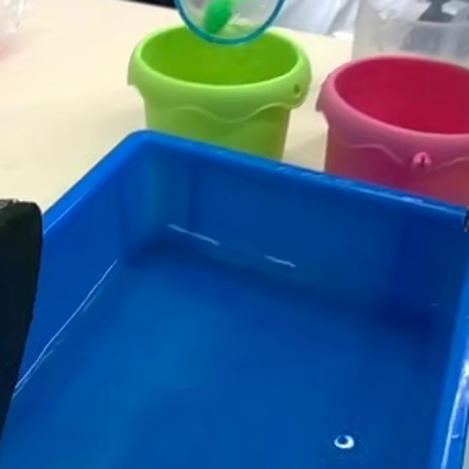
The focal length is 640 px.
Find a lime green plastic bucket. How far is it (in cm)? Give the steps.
Position in the image: (221, 94)
Opposite edges: (130, 61), (300, 102)
Size in pixels = sqrt((300 - 130)^2 + (102 - 61)^2) = 175 px
Physical size: about 10.4 cm
Distance = focal length * physical size / size in pixels = 640 * 10.4 / 175 = 38.0 cm
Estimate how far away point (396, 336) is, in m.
0.331
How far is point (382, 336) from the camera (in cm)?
33.1
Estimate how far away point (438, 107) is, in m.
0.397
